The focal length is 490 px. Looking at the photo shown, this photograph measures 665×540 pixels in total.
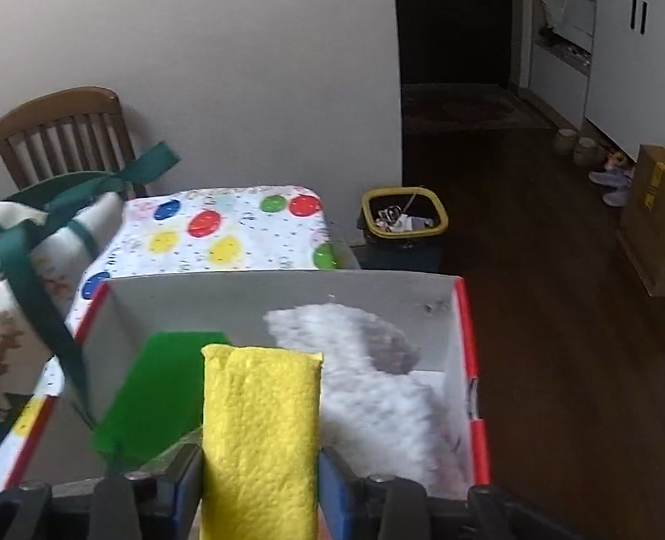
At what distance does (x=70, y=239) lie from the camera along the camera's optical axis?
0.183 metres

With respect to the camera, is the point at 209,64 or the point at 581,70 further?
the point at 581,70

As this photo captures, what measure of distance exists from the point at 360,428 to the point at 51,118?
4.054 ft

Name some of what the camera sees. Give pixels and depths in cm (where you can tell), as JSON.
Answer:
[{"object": "bin", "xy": [406, 226], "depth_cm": 133.6}, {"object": "white fluffy cloth", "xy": [363, 369], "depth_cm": 26.0}, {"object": "folded yellow cloth", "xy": [260, 453], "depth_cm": 13.8}, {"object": "green cloth", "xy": [156, 395]}, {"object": "open red-edged box", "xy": [273, 297], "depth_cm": 34.8}, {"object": "wooden chair", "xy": [65, 135], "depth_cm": 115.4}]

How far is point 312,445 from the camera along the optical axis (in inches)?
5.68

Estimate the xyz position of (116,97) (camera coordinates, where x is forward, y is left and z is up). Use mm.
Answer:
(1030, 495, 432)

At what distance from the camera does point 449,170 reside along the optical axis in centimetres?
202.1

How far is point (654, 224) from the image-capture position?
1.361m

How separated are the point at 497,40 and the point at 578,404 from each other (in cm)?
225.3

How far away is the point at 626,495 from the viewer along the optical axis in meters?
0.922

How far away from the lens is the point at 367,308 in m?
0.347

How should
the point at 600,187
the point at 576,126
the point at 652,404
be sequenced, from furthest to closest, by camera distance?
1. the point at 576,126
2. the point at 600,187
3. the point at 652,404

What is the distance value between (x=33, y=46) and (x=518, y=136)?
6.923 feet

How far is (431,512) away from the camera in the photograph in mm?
92

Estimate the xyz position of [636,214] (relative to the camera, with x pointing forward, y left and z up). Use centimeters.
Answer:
(147.2, -108.5, 23.7)

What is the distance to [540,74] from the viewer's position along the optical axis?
2.444 metres

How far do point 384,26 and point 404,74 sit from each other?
1.641 meters

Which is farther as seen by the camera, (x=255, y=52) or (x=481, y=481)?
(x=255, y=52)
